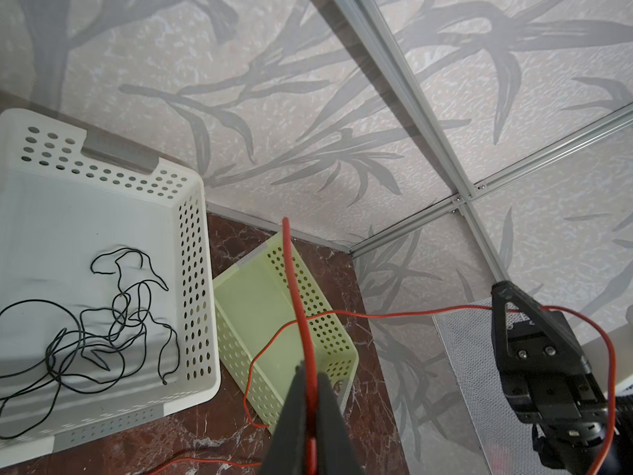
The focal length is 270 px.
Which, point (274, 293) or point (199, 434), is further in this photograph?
point (274, 293)

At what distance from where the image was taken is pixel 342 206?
699mm

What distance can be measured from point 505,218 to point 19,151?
3.045 feet

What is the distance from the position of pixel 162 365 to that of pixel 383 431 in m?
0.561

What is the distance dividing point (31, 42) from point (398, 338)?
35.94 inches

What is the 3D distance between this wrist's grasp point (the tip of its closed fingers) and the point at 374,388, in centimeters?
69.4

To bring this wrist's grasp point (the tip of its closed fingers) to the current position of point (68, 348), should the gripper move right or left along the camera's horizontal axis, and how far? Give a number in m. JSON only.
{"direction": "left", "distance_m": 0.264}

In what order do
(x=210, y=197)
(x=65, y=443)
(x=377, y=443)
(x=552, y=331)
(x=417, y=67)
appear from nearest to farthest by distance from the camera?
1. (x=65, y=443)
2. (x=552, y=331)
3. (x=417, y=67)
4. (x=210, y=197)
5. (x=377, y=443)

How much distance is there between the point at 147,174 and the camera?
14.81 inches

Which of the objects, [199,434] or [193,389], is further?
[199,434]

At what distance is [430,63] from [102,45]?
415mm

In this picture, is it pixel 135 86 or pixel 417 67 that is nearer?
pixel 135 86

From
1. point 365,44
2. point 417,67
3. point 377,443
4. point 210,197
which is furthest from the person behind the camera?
point 377,443

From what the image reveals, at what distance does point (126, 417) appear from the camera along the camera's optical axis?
0.771 feet

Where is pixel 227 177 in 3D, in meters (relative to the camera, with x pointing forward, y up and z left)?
(0.499, 0.106, 0.168)

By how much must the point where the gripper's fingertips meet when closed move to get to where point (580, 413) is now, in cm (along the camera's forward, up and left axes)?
(13.0, -8.5, -22.0)

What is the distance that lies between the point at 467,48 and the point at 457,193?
0.442 metres

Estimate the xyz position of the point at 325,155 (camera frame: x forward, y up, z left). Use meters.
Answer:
(0.515, 0.149, -0.017)

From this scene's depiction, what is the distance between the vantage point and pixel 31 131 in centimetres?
27.8

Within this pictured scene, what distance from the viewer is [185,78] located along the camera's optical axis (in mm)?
329

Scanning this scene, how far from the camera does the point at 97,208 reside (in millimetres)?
354

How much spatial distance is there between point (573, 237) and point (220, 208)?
796mm

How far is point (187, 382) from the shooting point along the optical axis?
1.103 ft

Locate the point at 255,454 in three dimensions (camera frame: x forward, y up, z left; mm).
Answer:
(397, -302, 92)

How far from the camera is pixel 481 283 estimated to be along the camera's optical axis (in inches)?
28.27

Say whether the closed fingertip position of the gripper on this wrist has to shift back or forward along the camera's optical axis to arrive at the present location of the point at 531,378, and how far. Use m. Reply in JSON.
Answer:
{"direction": "forward", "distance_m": 0.158}

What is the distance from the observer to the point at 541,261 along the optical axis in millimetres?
650
